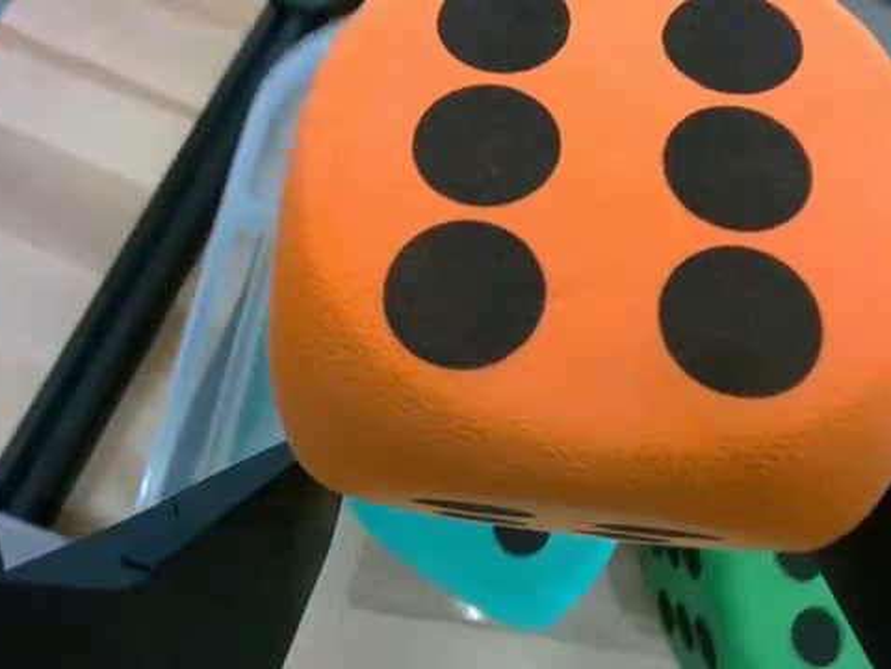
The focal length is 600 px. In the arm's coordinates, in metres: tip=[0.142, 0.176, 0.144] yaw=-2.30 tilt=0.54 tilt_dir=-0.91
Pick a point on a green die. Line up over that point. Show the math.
Green die: pixel (752, 616)
Where the gripper would land: (567, 444)
Error right in the picture ≈ 0.070 m
Error up in the picture ≈ -0.051 m
Picture right, in the arm's axes = (cos(yaw), sin(yaw)) = (cos(-2.30), sin(-2.30)) = (-0.666, -0.746)
Picture up, in the arm's axes = (-sin(yaw), cos(yaw)) = (0.746, -0.666)
Move = error right × picture right + error up × picture up = 0.070 × (-0.666, -0.746) + (-0.051) × (0.746, -0.666) = (-0.085, -0.018) m
Target = tip + move = (0.142, 0.176) + (-0.085, -0.018) = (0.057, 0.158) m
Distance to move = √((-0.085)² + (-0.018)²) = 0.087 m
Lined up to begin with (within 0.02 m)? 0.087 ≥ 0.02, so no
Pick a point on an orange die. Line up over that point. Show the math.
Orange die: pixel (607, 281)
Where the gripper would land: (567, 444)
Error right in the picture ≈ -0.005 m, after correcting for the viewing angle (in raw pixels, the point is right of the landing spot)
Error up in the picture ≈ 0.017 m
Picture right, in the arm's axes = (cos(yaw), sin(yaw)) = (cos(-2.30), sin(-2.30)) = (-0.666, -0.746)
Picture up, in the arm's axes = (-sin(yaw), cos(yaw)) = (0.746, -0.666)
Move = error right × picture right + error up × picture up = -0.005 × (-0.666, -0.746) + 0.017 × (0.746, -0.666) = (0.016, -0.008) m
Target = tip + move = (0.142, 0.176) + (0.016, -0.008) = (0.158, 0.168) m
Distance to move = √(0.016² + (-0.008)²) = 0.018 m
Lined up to begin with (within 0.02 m)? 0.018 < 0.02, so yes
